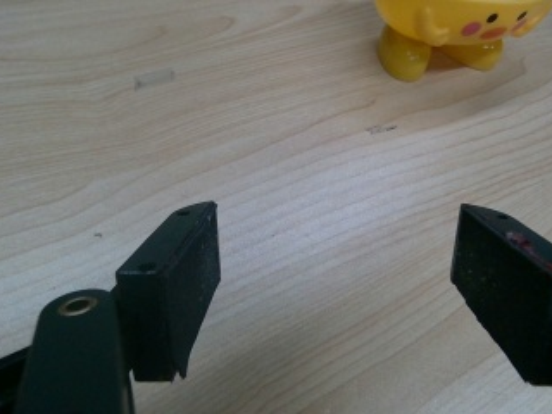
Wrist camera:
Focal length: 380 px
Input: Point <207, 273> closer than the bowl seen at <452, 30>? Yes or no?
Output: yes
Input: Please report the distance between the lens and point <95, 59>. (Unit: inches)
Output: 8.1 in
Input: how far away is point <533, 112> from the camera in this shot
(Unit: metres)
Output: 0.228 m
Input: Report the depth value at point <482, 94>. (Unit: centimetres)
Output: 23.1 cm
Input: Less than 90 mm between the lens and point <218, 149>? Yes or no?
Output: no
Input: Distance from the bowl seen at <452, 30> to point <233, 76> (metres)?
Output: 0.121 m
